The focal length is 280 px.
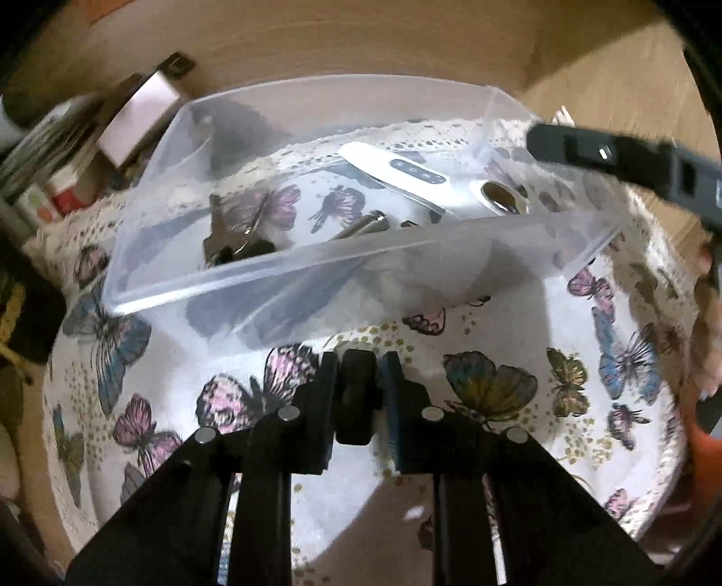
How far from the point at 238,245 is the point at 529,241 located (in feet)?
0.494

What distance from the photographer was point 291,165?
0.197m

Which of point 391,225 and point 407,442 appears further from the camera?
point 391,225

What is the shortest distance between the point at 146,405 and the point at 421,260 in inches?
5.82

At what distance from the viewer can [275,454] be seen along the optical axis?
0.061m

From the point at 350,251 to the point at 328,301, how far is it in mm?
33

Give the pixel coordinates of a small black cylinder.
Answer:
[356,387]

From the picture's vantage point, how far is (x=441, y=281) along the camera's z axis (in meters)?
0.114

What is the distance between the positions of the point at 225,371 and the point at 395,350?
8.3cm

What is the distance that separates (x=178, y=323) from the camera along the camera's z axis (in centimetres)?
8.4

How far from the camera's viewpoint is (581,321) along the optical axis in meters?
0.146

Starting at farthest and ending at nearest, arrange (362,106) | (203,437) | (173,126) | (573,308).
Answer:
(362,106) > (573,308) > (173,126) > (203,437)

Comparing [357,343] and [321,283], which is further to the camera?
[357,343]

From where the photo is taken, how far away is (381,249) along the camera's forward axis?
75 millimetres

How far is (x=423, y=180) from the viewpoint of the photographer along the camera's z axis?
0.166m

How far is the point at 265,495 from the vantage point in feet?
0.156

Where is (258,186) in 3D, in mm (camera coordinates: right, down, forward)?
(-76, -78, 185)

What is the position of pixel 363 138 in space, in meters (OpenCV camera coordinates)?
(0.002, -0.128, 0.208)
